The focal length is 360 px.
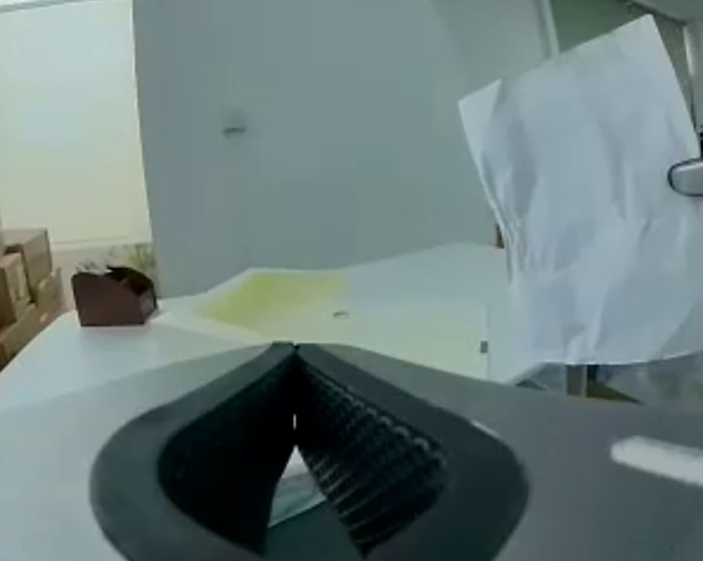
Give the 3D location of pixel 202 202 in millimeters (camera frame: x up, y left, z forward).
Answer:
(284, 573, 1277)

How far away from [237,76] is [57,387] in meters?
1.211

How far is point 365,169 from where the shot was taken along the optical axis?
1.517 meters

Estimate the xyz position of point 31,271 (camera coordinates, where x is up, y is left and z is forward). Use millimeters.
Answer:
(-41, 1127, 1003)

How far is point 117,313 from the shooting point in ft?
2.219

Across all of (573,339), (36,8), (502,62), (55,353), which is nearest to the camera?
(573,339)

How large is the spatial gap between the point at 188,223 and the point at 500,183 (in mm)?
1216

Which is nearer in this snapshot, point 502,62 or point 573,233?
point 573,233

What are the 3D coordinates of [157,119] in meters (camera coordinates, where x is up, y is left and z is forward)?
(0.574, 0.722, 1.106)

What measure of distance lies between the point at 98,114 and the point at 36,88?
0.348m

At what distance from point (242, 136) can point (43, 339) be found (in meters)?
0.995

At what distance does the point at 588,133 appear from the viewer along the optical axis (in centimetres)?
29.1

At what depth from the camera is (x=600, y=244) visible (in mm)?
316

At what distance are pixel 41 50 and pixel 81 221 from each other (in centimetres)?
86.4

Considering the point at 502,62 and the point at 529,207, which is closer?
the point at 529,207

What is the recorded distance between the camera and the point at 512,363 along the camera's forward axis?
1.687ft

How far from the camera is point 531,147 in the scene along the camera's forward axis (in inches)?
12.77

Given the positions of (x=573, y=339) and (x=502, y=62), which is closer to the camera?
(x=573, y=339)

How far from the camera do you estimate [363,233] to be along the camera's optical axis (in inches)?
63.00

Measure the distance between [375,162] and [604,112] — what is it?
4.309 feet

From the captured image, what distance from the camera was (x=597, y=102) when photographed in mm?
277

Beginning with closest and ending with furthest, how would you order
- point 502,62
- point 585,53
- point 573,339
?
1. point 585,53
2. point 573,339
3. point 502,62

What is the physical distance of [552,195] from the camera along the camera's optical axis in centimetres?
33.0
